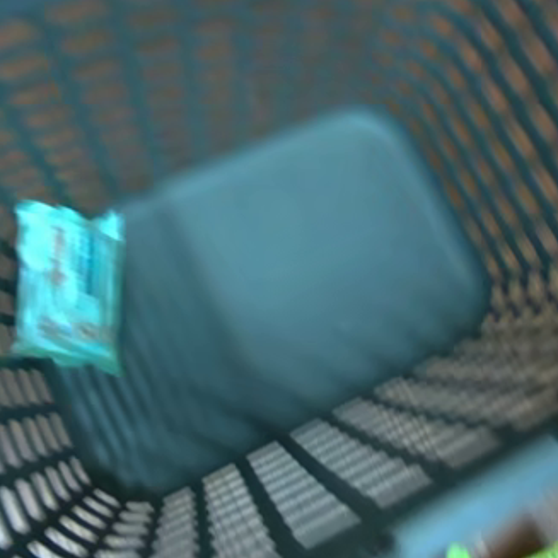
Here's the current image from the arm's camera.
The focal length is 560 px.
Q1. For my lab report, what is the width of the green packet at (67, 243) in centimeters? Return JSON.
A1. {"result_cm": 7.2}

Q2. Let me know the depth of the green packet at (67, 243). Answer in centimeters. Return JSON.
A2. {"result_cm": 41.1}

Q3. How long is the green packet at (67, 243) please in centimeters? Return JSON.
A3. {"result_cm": 11.9}

